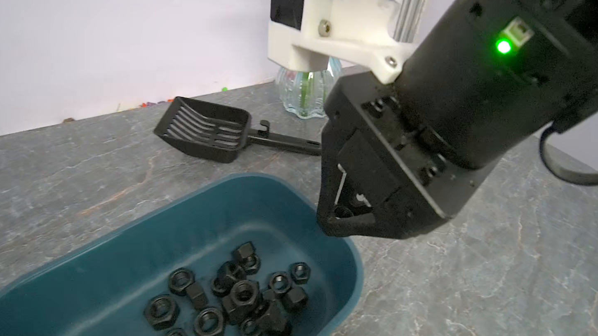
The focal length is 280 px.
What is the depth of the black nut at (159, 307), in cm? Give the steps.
Actual span: about 2.8 cm
Edges: (154, 297), (170, 326)
Span in pixels = sqrt((170 - 154)^2 + (326 - 297)^2) = 33 px
Depth = focal length * actual span / span in pixels = 280 * 2.8 / 33 = 23.8 cm
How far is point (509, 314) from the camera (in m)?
0.276
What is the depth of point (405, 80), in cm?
10.8
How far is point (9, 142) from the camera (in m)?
0.369
